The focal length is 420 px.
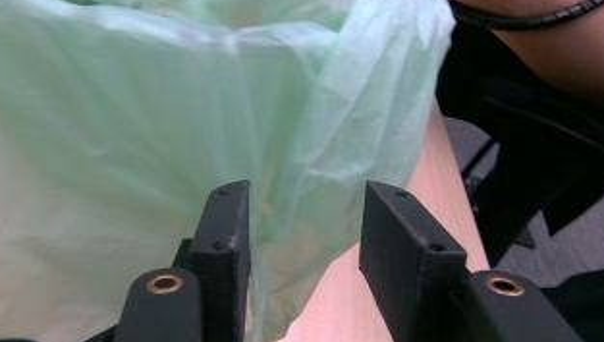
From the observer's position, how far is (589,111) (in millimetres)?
495

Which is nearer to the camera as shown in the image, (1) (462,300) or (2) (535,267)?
(1) (462,300)

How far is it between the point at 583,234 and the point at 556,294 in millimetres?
1282

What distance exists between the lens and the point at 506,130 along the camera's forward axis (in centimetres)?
49.7

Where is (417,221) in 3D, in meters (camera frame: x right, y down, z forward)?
(0.022, 0.010, 0.083)

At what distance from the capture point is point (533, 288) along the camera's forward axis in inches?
2.66

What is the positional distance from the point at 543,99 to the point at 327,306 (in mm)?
379

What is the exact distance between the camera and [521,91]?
48.7 cm

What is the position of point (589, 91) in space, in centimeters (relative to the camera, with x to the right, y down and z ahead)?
(30.6, -8.4, 47.3)

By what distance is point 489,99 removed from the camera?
0.475 m

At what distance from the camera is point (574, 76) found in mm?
463

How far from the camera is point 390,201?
0.091m

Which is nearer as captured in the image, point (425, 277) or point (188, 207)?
point (425, 277)

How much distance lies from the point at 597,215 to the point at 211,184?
1890 millimetres

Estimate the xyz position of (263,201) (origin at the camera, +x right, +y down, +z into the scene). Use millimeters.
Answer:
(-11, 9, 121)

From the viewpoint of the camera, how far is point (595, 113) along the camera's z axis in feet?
1.631

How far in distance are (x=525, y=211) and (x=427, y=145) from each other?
0.758 ft

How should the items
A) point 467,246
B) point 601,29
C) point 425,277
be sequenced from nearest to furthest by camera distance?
point 425,277 → point 467,246 → point 601,29

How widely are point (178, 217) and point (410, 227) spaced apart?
0.232ft

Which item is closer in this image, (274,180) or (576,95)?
(274,180)

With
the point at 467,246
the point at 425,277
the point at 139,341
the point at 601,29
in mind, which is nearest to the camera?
the point at 139,341

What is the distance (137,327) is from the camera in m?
0.055

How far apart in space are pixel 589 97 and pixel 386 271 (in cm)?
50.0
